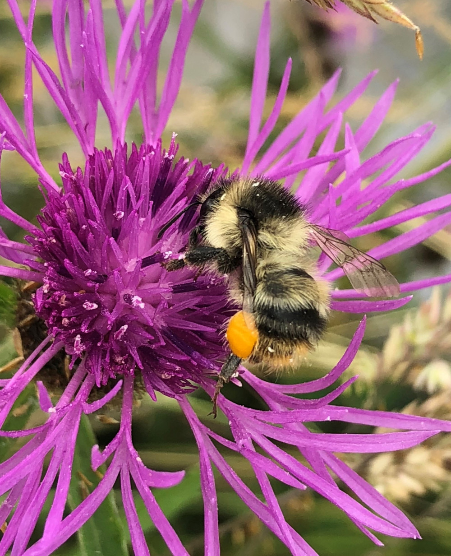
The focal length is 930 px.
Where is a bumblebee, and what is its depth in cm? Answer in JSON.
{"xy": [272, 271], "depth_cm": 6.1}
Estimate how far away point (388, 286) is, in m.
0.065
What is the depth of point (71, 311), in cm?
6.3
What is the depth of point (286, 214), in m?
0.065
